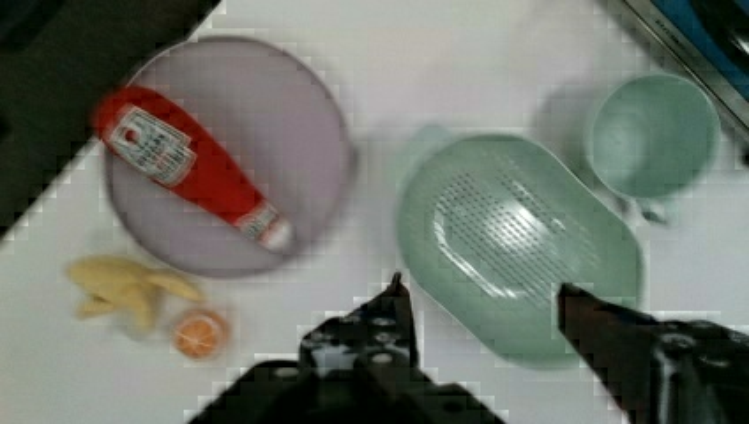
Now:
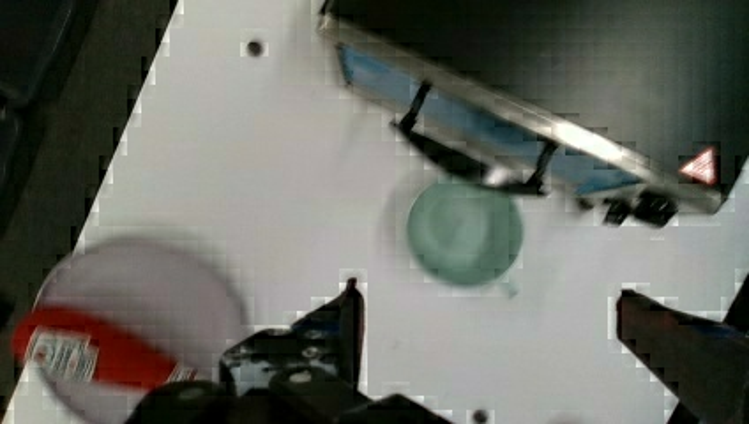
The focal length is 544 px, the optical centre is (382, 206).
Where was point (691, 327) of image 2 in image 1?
on the gripper
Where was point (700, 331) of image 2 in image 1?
on the gripper
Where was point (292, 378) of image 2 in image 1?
on the gripper
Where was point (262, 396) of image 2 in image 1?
on the gripper
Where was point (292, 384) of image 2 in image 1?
on the gripper
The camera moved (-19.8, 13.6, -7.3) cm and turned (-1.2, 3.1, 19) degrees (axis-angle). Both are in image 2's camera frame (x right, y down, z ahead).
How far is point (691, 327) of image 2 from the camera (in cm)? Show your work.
Match in image 1: it moves with the camera, so can't triangulate
Depth by eye ≈ 13.6 cm
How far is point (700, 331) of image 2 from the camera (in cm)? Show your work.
Match in image 1: it moves with the camera, so can't triangulate
Depth by eye ≈ 13.2 cm
